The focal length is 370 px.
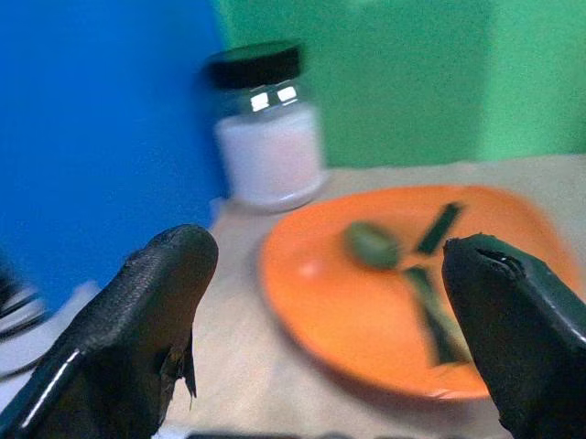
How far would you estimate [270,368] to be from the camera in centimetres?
23.7

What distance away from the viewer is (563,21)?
34.1 centimetres

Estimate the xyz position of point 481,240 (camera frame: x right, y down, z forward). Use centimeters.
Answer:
(4.1, 0.4, 8.3)

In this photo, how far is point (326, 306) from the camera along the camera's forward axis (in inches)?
10.42

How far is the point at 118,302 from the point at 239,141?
1.026 feet

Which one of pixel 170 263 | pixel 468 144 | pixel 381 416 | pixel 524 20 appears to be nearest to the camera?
pixel 170 263

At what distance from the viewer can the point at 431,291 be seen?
26.2 centimetres

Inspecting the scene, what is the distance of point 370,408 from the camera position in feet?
0.673

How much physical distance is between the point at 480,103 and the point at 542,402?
393mm

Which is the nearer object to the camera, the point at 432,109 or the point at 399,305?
the point at 399,305

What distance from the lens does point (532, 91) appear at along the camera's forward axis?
37.6cm

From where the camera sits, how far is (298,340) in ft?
0.821

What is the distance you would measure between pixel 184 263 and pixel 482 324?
0.065 m

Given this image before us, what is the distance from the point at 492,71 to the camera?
37.3cm

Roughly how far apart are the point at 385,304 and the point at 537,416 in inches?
7.79

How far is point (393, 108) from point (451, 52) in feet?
0.254

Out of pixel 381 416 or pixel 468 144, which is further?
pixel 468 144

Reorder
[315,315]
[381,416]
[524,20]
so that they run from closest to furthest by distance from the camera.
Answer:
1. [381,416]
2. [315,315]
3. [524,20]

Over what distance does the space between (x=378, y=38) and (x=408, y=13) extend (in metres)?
0.035

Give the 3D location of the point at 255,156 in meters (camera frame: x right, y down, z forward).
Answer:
(-0.041, -0.063, 0.367)

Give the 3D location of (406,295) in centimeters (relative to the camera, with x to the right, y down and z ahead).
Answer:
(7.7, 5.3, 26.4)

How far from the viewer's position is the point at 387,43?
37.7 cm

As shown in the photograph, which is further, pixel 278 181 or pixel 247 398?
pixel 278 181
